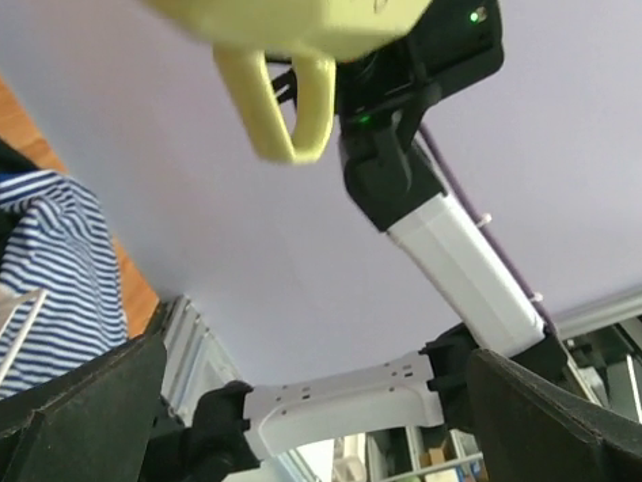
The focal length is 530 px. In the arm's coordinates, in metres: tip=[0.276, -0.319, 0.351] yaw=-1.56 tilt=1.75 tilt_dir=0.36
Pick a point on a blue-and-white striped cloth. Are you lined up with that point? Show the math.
Blue-and-white striped cloth: pixel (59, 246)
Where the gripper would land if lowered straight down: left of the image
Gap right in the image ≈ -0.011 m (measured parallel to the ground, though from here the point appears right of the landing spot)
Gap up in the image ≈ 0.345 m
Image right, in the arm's axes = (cos(yaw), sin(yaw)) = (cos(-1.56), sin(-1.56)) = (0.011, -1.000)
Image up, in the arm's axes = (-sin(yaw), cos(yaw)) = (1.000, 0.011)
Move = gap right * image right + gap up * image up = -0.011 * (0.011, -1.000) + 0.345 * (1.000, 0.011) = (0.345, 0.015) m
Goal = tip + move = (0.276, -0.319) + (0.345, 0.015) = (0.621, -0.304) m
Length of the move = sqrt(0.345^2 + 0.015^2) = 0.345 m
Lined up (within 0.02 m)? 0.345 >= 0.02, so no
